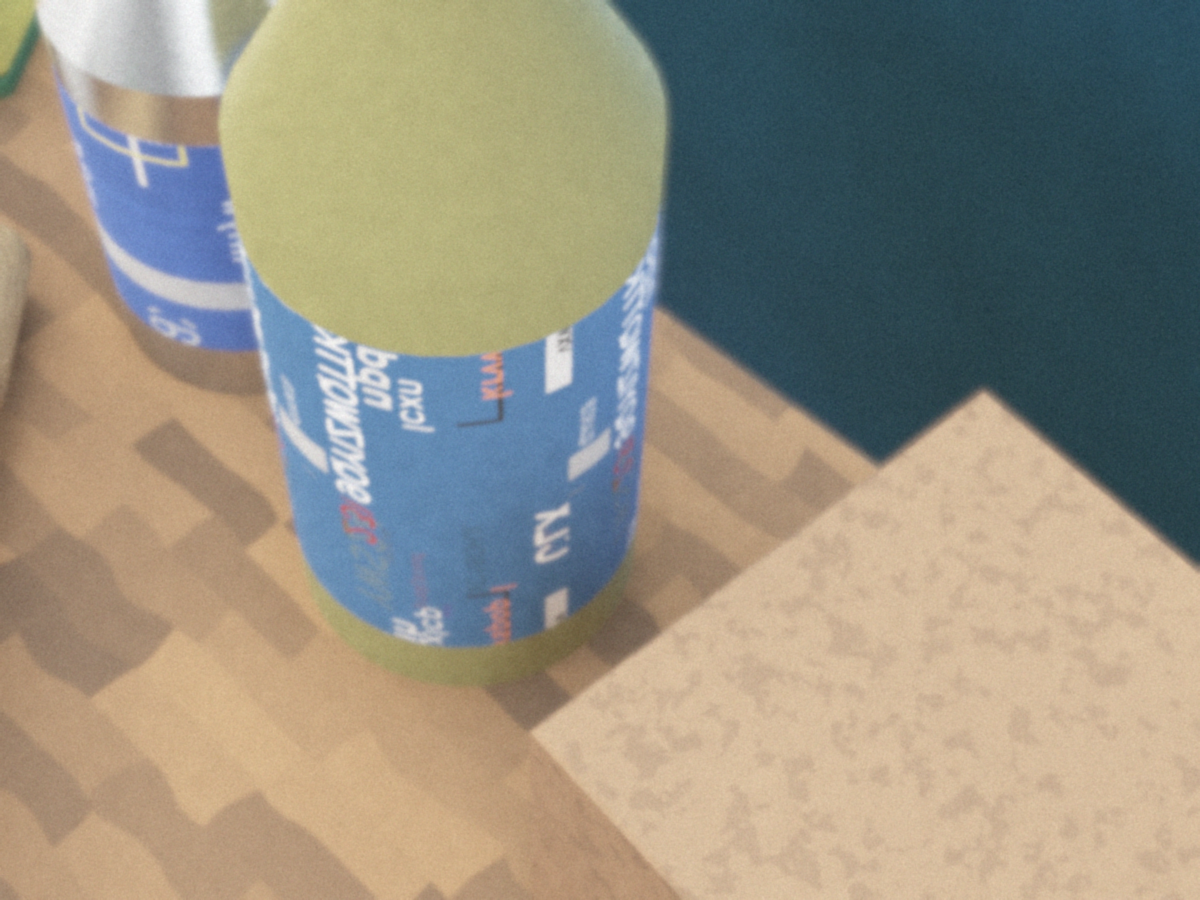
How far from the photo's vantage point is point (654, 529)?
1.224ft

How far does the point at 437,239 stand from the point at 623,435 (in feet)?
0.229

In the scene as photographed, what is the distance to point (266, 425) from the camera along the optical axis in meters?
0.385

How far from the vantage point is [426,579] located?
321 mm

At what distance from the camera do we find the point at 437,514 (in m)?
0.304

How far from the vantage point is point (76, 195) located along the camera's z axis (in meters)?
0.419

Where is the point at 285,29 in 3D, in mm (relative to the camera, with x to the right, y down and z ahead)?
(-42, -57, 256)

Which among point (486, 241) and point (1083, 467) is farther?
point (1083, 467)

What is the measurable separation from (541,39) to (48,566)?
16.9 cm

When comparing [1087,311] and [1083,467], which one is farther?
[1083,467]

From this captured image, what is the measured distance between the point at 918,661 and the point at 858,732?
1.5cm

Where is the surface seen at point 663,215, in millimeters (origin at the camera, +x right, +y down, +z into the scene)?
(34, -124, 1011)

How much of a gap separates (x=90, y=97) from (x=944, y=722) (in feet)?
0.586

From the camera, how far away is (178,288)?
36.3 centimetres

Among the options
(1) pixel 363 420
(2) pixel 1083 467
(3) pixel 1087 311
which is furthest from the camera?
(2) pixel 1083 467

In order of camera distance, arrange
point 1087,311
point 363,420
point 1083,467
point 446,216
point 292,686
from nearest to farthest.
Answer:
point 446,216 < point 363,420 < point 292,686 < point 1087,311 < point 1083,467

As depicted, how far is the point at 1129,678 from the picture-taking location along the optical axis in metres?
0.274

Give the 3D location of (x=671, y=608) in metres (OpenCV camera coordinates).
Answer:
(0.014, 0.030, 0.363)

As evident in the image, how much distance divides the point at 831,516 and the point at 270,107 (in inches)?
4.03

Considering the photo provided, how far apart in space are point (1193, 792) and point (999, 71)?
0.551 meters

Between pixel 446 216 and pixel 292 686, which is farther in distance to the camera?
pixel 292 686

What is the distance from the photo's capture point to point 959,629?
278mm

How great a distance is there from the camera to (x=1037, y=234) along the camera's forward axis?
0.815 meters
